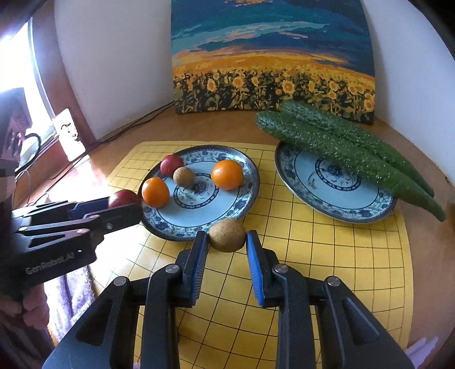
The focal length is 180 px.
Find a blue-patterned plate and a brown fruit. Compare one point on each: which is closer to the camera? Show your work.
Blue-patterned plate: at (334, 191), depth ~ 17.5 cm
Brown fruit: at (228, 235), depth ~ 11.5 cm
Comparison: 11.5 < 17.5
Answer: brown fruit
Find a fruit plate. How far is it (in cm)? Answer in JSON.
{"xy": [193, 209], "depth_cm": 18.8}
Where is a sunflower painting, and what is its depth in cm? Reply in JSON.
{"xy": [241, 54], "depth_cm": 29.8}
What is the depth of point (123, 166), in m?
0.281
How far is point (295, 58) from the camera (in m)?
0.273
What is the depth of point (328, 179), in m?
0.189
